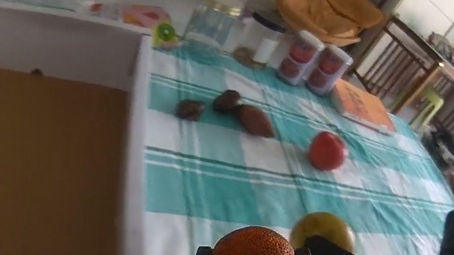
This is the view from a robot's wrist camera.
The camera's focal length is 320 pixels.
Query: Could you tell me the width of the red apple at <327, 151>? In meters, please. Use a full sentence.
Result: The real-world width of the red apple at <327, 151> is close to 0.063 metres.
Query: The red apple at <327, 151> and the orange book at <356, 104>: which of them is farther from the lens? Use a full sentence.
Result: Between the red apple at <327, 151> and the orange book at <356, 104>, the more distant from the lens is the orange book.
